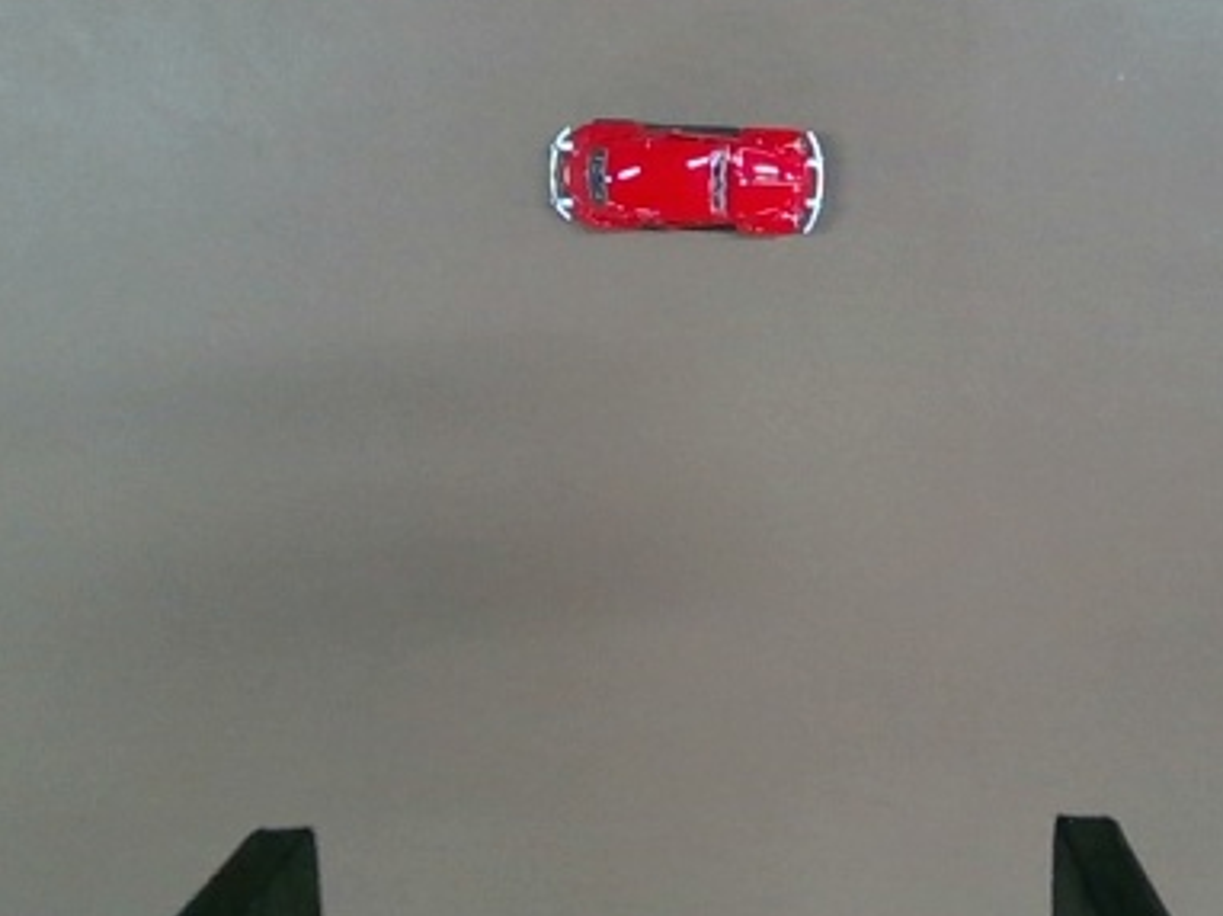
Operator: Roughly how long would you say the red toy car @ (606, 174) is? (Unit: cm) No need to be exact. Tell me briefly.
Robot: The longest visible dimension of the red toy car @ (606, 174) is 12 cm.
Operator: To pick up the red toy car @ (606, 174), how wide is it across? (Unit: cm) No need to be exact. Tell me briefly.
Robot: The span of the red toy car @ (606, 174) from edge to edge is 4 cm.
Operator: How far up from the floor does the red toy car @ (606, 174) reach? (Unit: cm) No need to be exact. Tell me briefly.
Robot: The red toy car @ (606, 174) stands 3 cm high.
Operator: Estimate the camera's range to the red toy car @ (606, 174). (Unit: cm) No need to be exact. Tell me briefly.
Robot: The red toy car @ (606, 174) sits 52 cm from the camera.
